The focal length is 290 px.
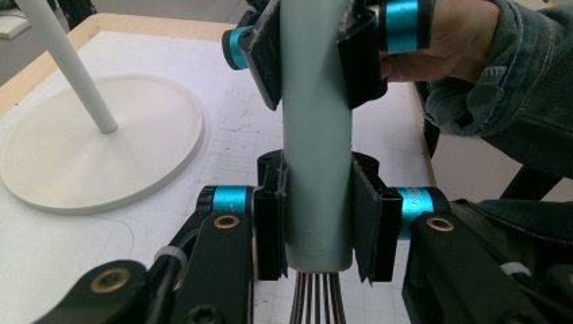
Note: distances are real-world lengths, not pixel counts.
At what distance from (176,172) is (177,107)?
95 mm

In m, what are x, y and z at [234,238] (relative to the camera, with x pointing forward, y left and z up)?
(0.066, 0.011, -0.017)

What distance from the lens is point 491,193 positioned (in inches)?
41.89

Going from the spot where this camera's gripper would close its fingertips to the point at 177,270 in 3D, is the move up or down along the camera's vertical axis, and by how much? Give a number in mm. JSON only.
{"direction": "down", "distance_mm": 18}

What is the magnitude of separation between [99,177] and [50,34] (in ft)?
0.42

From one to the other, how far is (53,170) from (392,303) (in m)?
0.34

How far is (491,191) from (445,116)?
1050 mm

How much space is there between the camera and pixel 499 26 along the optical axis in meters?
0.20

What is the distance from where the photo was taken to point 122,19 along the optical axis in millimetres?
522

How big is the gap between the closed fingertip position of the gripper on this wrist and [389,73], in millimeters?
134

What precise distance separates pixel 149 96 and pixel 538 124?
396 millimetres

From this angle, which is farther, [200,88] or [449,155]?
[449,155]

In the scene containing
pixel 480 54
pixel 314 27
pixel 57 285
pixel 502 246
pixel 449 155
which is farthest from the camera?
pixel 449 155

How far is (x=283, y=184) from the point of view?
3.24 inches

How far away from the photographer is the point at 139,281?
5.5cm

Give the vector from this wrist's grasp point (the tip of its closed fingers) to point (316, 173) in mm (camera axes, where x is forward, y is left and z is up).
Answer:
(-21, 1, 3)

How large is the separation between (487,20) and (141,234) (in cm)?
31.5

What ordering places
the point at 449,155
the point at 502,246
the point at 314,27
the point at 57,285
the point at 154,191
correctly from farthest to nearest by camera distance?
the point at 449,155, the point at 502,246, the point at 154,191, the point at 57,285, the point at 314,27

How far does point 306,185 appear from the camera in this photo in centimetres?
9.2

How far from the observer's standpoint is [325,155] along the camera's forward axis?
9.1 cm

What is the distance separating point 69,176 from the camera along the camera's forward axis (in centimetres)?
28.3

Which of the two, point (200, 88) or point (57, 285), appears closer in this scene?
point (57, 285)

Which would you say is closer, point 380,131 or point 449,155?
point 380,131

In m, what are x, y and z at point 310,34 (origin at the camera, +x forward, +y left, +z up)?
(0.086, -0.007, 0.037)

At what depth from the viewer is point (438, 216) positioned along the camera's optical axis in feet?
0.24

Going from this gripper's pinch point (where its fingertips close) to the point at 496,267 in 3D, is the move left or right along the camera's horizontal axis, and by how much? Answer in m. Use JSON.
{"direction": "right", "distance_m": 0.030}

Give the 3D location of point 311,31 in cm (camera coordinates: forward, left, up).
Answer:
(8.6, -0.8, 3.8)
